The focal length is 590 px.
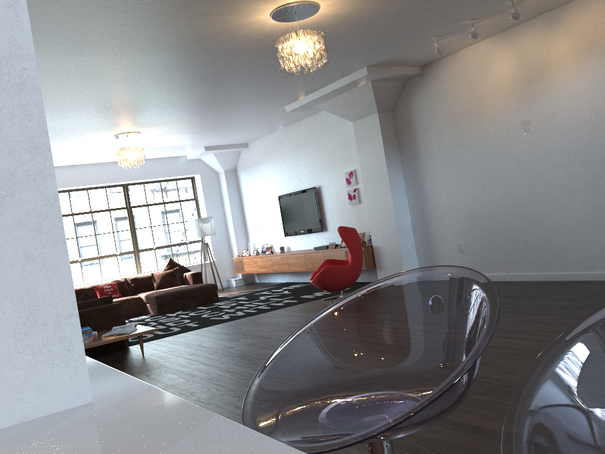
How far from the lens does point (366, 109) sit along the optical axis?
866 cm

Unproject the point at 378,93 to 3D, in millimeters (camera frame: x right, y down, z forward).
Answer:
(1062, -1873, 8328)

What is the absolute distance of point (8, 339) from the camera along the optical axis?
3.69ft

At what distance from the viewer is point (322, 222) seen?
35.0 ft

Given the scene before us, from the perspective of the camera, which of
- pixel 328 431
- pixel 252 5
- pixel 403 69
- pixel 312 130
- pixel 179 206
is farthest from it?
pixel 179 206

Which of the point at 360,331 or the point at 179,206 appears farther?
the point at 179,206

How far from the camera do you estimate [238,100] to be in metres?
8.31

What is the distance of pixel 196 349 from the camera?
6.29 m

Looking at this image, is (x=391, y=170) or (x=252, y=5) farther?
(x=391, y=170)

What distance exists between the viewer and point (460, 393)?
94cm

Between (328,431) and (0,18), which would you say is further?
(0,18)

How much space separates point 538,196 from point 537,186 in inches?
4.6

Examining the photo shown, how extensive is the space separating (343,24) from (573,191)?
316 centimetres

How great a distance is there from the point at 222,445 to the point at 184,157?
40.5 ft

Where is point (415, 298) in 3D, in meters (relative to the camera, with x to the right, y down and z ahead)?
(0.24, 0.15, 1.27)

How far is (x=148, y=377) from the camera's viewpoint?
5.31 meters

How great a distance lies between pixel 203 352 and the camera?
6.04 metres

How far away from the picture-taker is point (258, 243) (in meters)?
12.8

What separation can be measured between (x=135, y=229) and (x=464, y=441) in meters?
10.5

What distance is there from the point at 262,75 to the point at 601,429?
6783 mm

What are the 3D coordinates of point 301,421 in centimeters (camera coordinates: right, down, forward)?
(0, 36, 109)

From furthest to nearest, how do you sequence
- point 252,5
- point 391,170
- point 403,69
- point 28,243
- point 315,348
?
point 391,170
point 403,69
point 252,5
point 315,348
point 28,243

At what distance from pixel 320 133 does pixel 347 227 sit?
8.37 ft
